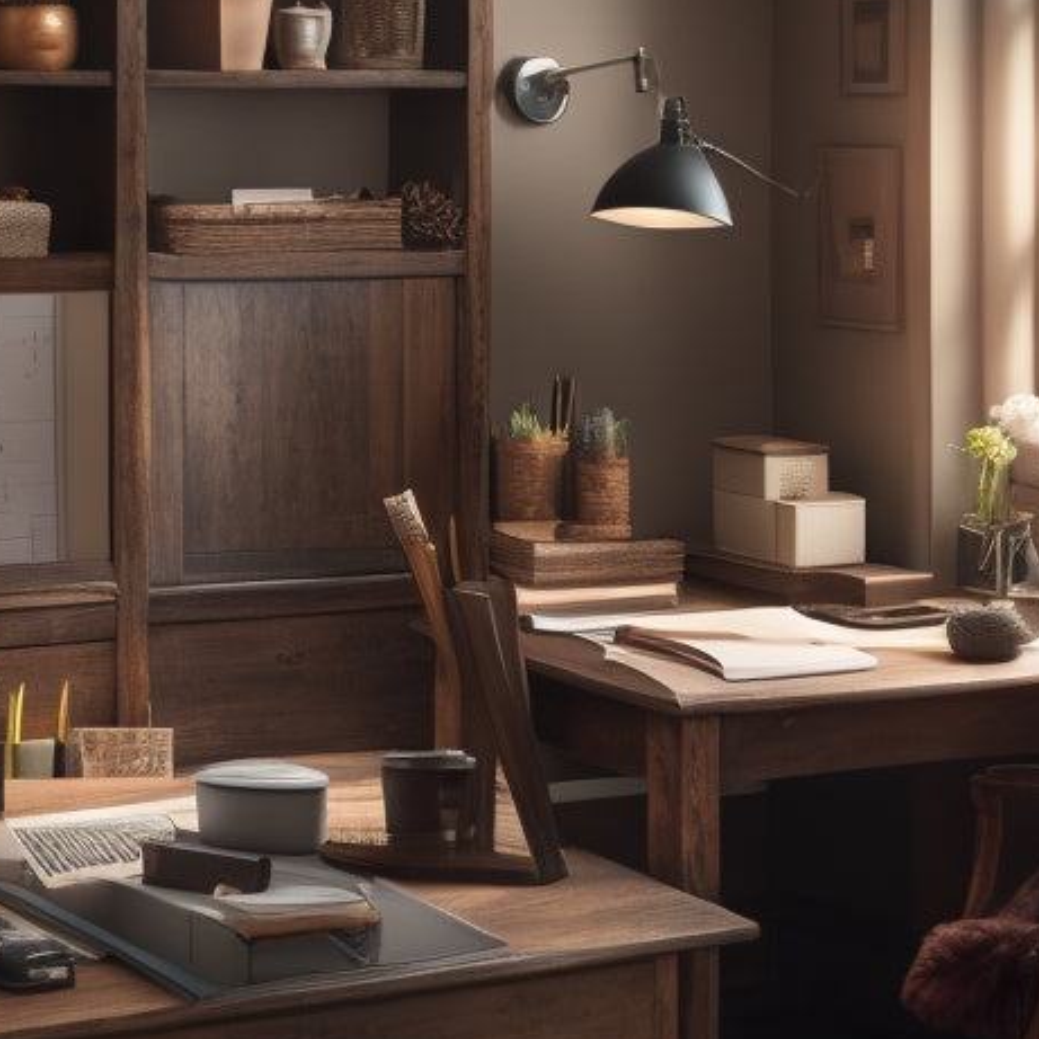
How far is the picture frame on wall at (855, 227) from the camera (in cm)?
507.4
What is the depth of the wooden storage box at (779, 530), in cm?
490.2
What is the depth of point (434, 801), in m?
3.73
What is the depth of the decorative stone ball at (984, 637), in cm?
422.3
